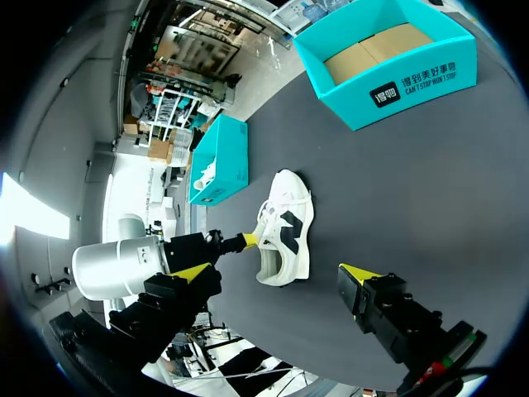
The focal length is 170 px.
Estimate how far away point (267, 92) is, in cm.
204.4
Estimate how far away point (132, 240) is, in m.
0.21
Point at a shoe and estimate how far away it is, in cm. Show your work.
Position in the image: (285, 217)
Edges: (278, 285), (287, 170)
Size in pixels = sqrt((287 - 278)**2 + (285 - 170)**2) = 115 px
True size ~ 28.0 cm
Depth = focal length * true size / size in pixels = 170 * 28.0 / 115 = 41.4 cm
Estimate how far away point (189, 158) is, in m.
2.65
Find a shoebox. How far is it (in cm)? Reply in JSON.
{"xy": [223, 145], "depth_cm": 60.3}
